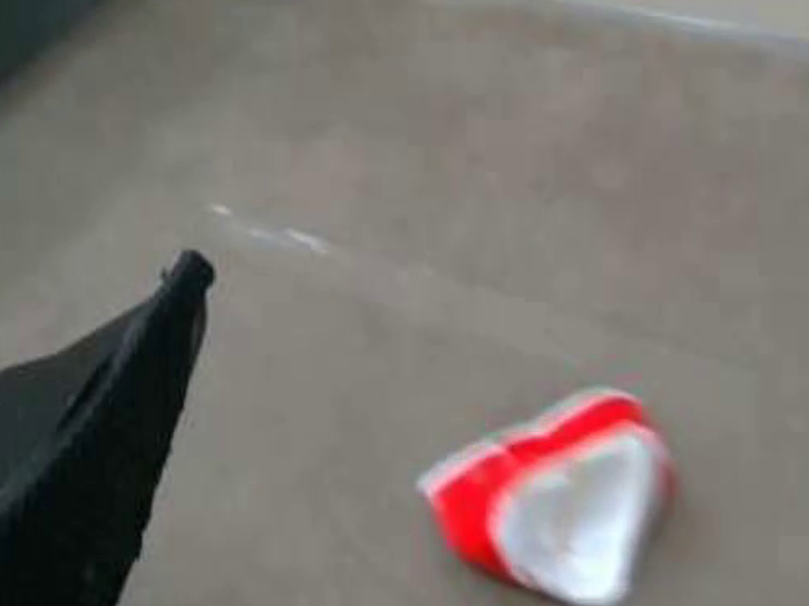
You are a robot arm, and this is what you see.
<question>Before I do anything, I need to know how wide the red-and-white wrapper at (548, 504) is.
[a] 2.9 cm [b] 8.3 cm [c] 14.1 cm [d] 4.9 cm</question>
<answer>[c] 14.1 cm</answer>
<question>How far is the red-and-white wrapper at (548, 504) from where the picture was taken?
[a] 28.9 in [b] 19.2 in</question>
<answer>[b] 19.2 in</answer>
